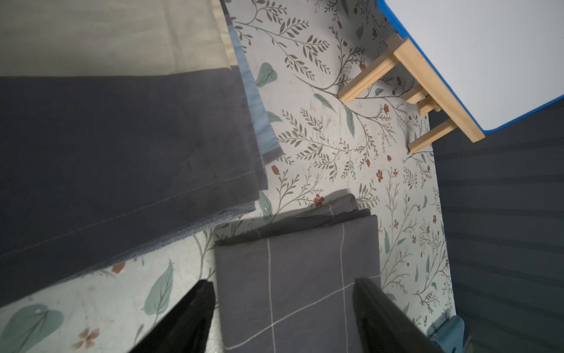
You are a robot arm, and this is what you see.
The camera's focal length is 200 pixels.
Q: Along the approach vector, what's the offset from the TCP to the beige cloth at (59, 37), in inches?
A: 2.3 inches
Q: How far does the hand need to go straight ahead to be even with the grey cloth at (132, 163), in inches?
A: 1.7 inches
Q: sideways offset the grey cloth at (132, 163) vs gripper
(in inches)
A: 3.4 inches to the left
Q: the move, not forward, that aims the claw at the blue cloth at (269, 146), in inches?
A: 0.4 inches to the left, 1.2 inches up
Q: can u tell if the beige cloth at (59, 37) is left or right of gripper
A: left
Q: What's the along-axis gap between the gripper tips and the blue cloth at (269, 146), in inches?
A: 4.3 inches
